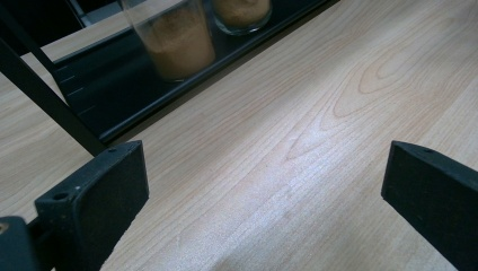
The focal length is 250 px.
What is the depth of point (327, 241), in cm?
13.4
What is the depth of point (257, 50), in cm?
28.8
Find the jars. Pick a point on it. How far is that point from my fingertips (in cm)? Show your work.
Where the fingertips would meet: pixel (259, 152), depth: about 11.4 cm
Jars: pixel (176, 37), depth: about 23.2 cm
Forward = object depth - fingertip depth = 23.2 - 11.4 = 11.8 cm
Right of the fingertips: about -6.9 cm
Down from the fingertips: about -10.1 cm
Total distance = sqrt(forward^2 + right^2 + down^2) = sqrt(11.8^2 + (-6.9)^2 + (-10.1)^2) = 17.0 cm
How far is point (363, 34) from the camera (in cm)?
26.7
